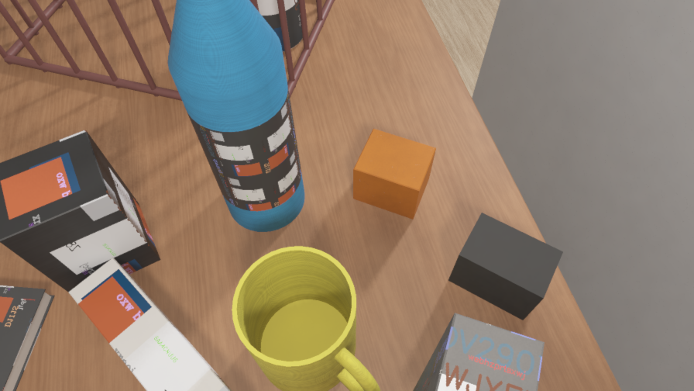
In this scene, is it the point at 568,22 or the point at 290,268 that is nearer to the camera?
the point at 290,268

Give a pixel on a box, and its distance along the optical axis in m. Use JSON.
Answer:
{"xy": [71, 212], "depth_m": 0.355}

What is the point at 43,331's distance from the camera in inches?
16.71

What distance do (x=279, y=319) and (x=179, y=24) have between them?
0.247 metres

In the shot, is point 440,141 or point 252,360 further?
point 440,141

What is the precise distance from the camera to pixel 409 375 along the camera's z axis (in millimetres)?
402

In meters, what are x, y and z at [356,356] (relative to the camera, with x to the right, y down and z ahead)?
(0.008, 0.133, 0.411)

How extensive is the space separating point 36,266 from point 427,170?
32.4 cm

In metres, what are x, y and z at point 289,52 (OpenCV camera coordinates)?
(-0.061, -0.150, 0.523)

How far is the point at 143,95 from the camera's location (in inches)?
22.23

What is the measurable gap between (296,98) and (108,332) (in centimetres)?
30.6

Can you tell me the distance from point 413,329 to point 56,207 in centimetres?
29.1

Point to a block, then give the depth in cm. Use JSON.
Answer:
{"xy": [505, 266], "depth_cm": 39.2}

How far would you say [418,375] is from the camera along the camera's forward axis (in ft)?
1.319

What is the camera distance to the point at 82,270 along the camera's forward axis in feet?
1.350

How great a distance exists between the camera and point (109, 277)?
1.339ft

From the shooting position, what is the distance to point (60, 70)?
57.3cm

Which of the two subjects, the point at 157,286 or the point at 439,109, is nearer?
the point at 157,286

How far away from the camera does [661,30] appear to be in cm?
63.2

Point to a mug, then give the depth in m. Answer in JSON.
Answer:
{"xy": [300, 321], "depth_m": 0.422}
